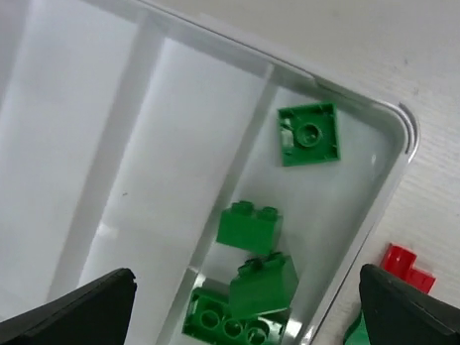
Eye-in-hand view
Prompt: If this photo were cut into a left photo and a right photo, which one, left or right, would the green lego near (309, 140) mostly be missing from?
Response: left

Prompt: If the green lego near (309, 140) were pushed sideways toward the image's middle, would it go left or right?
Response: left

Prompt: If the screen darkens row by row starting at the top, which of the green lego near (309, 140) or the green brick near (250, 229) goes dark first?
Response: the green lego

